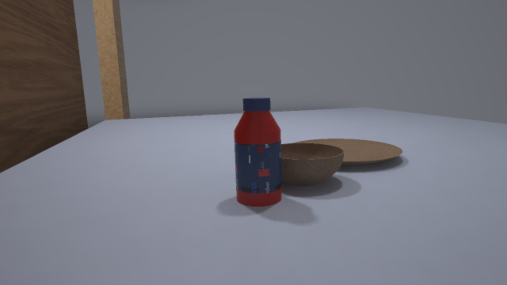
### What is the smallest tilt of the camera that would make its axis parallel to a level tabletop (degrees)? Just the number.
10

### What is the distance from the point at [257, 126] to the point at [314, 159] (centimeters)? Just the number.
8.5

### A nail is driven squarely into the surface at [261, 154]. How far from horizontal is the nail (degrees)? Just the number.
0

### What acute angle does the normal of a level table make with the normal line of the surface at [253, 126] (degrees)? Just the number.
60

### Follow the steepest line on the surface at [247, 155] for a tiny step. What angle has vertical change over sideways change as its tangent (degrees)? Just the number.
90

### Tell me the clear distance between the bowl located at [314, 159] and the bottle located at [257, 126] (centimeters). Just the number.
0.7

